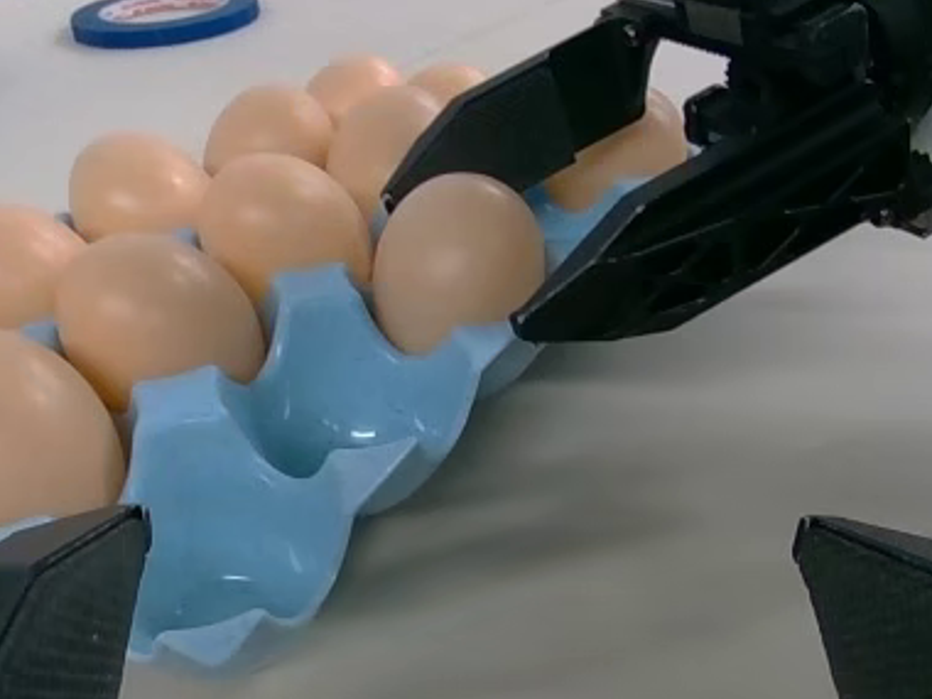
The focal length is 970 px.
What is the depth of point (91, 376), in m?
0.201
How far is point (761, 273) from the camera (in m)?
0.182
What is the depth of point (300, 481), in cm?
18.4
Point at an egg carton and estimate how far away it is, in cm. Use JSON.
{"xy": [221, 464], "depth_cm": 18.4}
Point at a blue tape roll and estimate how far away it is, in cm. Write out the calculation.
Location: (160, 15)
Endpoints: (69, 27), (259, 6)
Span in the image = √((259 − 69)² + (27 − 6)²) = 191 px
Real span ≈ 11.9 cm
Depth = focal length × real span / span in the image = 970 × 11.9 / 191 = 60.4 cm
